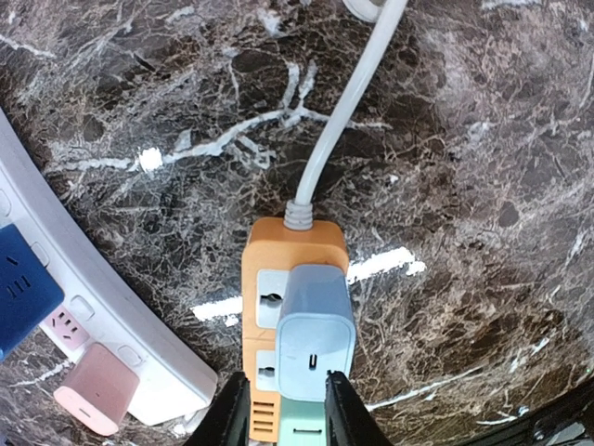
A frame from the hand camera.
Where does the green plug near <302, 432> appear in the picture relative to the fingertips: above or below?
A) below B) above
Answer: A) below
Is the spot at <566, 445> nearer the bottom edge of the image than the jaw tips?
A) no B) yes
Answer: B) yes
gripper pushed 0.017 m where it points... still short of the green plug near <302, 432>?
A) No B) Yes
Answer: A) No
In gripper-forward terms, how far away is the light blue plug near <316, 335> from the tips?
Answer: 1.6 cm
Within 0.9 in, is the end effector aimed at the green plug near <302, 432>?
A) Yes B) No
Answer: B) No
